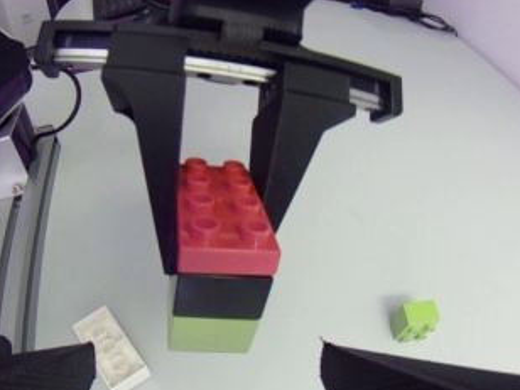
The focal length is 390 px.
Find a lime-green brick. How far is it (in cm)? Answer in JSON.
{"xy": [215, 328], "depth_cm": 13.3}
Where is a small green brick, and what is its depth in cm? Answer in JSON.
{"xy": [416, 321], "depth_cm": 26.5}
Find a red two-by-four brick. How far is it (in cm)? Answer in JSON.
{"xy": [228, 220], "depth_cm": 12.8}
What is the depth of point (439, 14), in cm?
73.7
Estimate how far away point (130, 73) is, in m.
0.123
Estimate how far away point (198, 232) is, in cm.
11.5
